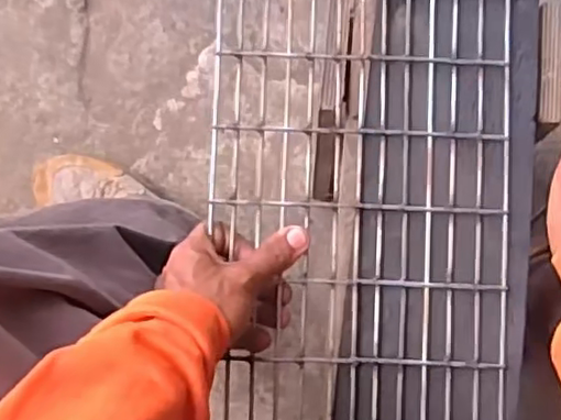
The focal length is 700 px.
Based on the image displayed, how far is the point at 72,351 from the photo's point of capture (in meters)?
0.359

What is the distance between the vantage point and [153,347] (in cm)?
38.0

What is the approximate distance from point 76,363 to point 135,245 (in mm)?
213

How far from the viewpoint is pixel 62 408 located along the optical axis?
0.334 metres

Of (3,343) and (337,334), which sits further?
(337,334)

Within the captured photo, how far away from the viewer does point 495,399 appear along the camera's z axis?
0.491 metres

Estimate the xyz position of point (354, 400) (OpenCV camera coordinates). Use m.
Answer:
(0.054, 0.137, 0.498)

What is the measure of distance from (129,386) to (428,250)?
0.240 meters

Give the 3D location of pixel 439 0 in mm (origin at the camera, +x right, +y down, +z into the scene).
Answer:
(119, -157, 512)

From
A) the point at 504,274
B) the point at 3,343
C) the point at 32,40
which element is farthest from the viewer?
the point at 32,40

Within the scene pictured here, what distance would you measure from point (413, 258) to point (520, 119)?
0.131m

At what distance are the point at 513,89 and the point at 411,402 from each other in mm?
241

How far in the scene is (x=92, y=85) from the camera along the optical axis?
2.811 feet

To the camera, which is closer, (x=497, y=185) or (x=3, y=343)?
(x=3, y=343)

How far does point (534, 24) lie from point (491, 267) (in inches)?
7.36

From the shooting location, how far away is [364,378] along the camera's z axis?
0.498 m

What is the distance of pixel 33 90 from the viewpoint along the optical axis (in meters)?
0.848

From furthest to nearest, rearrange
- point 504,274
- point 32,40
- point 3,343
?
point 32,40 → point 504,274 → point 3,343

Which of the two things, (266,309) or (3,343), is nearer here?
(3,343)

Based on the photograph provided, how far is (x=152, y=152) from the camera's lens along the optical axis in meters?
0.833

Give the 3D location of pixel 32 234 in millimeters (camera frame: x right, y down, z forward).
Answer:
(-166, 17, 483)

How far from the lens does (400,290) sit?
0.501 m

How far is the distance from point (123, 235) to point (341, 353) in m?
0.194
